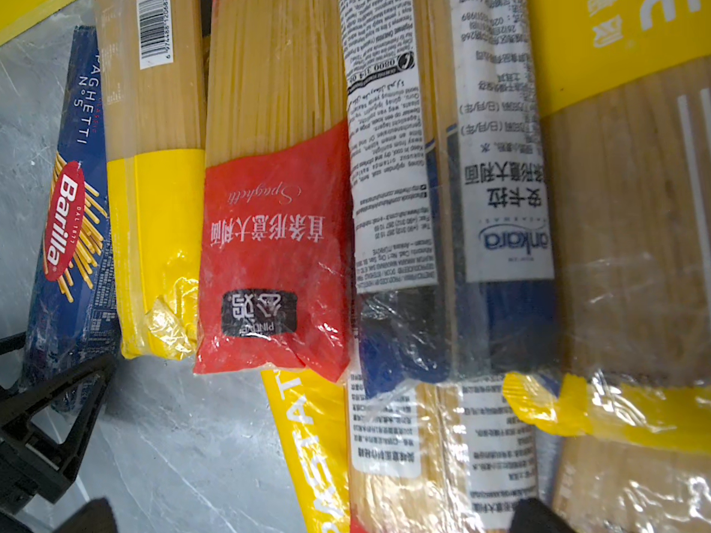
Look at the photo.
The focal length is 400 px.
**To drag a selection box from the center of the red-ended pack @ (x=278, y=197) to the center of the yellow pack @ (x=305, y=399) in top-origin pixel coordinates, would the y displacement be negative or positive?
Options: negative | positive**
positive

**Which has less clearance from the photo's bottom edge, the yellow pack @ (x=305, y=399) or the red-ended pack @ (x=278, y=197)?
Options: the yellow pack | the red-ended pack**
the yellow pack

